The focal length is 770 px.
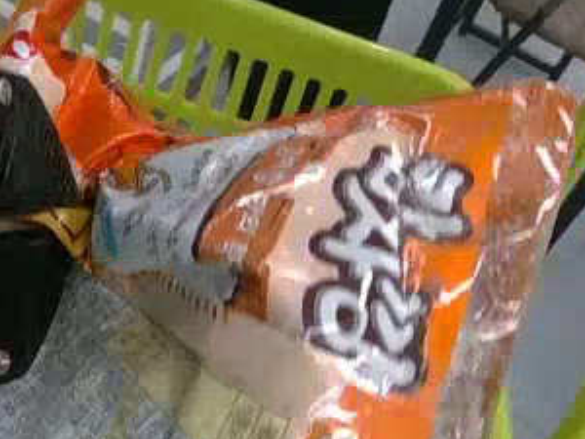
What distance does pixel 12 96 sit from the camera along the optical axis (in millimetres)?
152

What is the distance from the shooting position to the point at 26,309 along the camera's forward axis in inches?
6.13

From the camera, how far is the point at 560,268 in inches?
66.62

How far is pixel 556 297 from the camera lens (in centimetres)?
162.1
